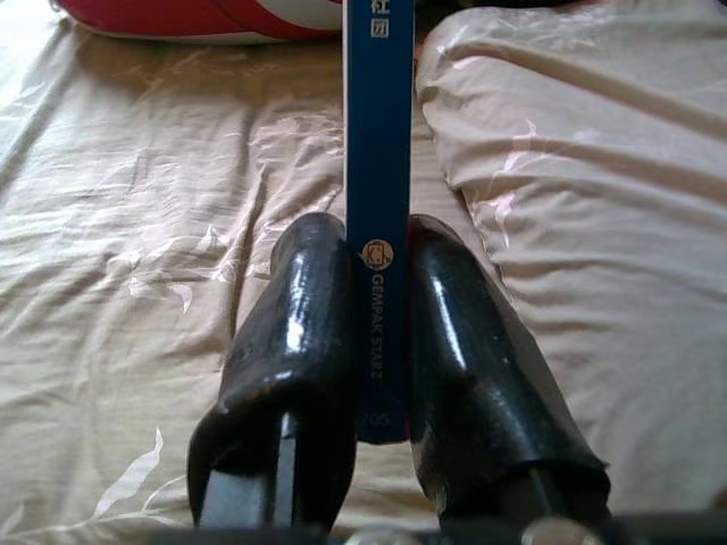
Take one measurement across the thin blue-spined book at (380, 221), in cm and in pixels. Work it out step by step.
Physical size ≈ 1.0 cm
Edges: (345, 221), (407, 221)
Apparent size = 407 - 345 = 62 px
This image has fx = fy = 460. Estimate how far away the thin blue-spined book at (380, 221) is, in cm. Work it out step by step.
Distance = focal length · physical size / apparent size = 460 · 1.0 / 62 = 7.4 cm
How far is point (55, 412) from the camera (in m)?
0.373
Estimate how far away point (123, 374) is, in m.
0.392
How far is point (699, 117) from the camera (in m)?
0.413
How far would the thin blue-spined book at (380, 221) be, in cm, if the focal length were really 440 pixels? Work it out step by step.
Distance = focal length · physical size / apparent size = 440 · 1.0 / 62 = 7.1 cm
